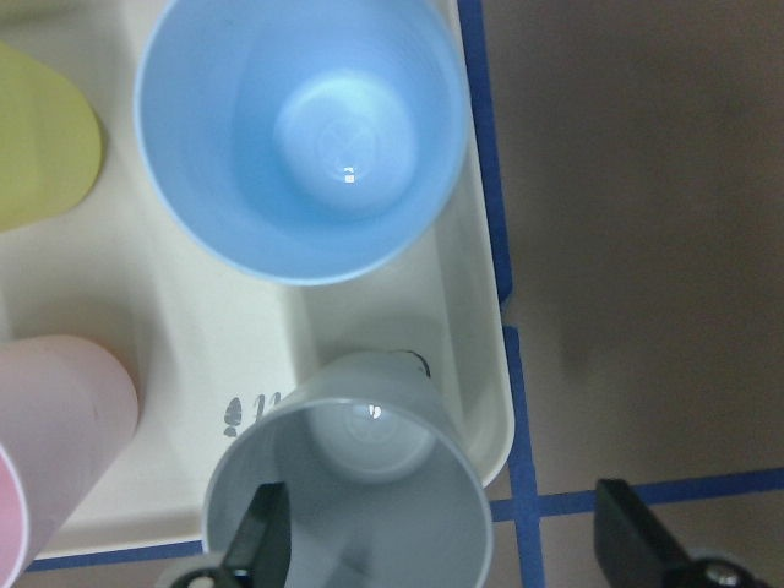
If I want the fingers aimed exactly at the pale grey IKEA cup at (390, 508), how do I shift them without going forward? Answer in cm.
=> I'd say 1.5 cm left and 2.5 cm down.
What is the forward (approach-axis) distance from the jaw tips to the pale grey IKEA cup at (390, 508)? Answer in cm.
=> 4.4 cm more.
